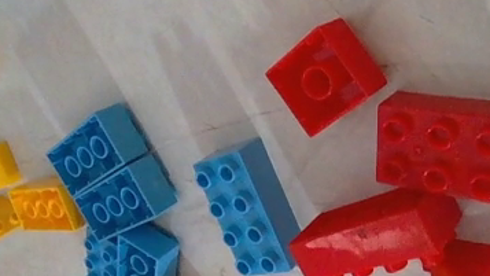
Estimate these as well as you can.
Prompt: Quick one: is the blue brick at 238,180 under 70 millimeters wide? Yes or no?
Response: yes

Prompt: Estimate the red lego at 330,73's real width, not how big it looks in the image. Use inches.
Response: 1.4

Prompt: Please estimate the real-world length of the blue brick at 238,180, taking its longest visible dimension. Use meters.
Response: 0.062

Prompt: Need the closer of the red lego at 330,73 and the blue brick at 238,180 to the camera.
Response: red lego

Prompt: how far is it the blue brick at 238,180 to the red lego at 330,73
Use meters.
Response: 0.073

